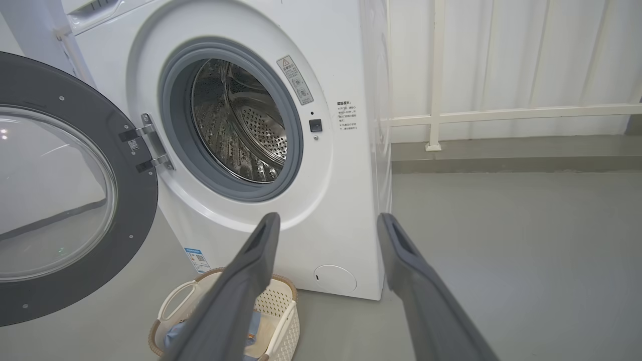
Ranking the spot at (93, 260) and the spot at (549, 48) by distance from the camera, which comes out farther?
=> The spot at (549, 48).
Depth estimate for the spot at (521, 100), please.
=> About 950 millimetres.
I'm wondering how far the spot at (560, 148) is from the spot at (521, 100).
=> About 258 millimetres.
